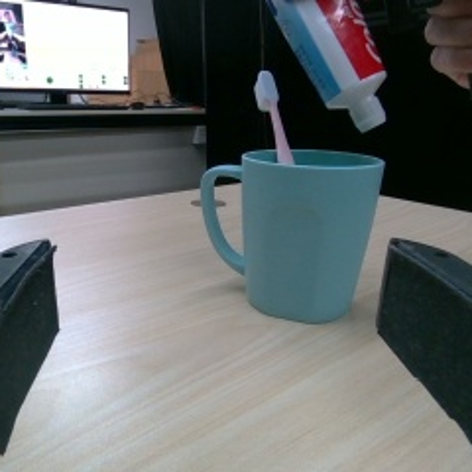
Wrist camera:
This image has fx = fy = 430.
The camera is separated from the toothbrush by 321 mm.
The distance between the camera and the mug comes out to 250 mm.
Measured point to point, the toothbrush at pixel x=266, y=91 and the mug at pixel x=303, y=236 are 131 mm apart.
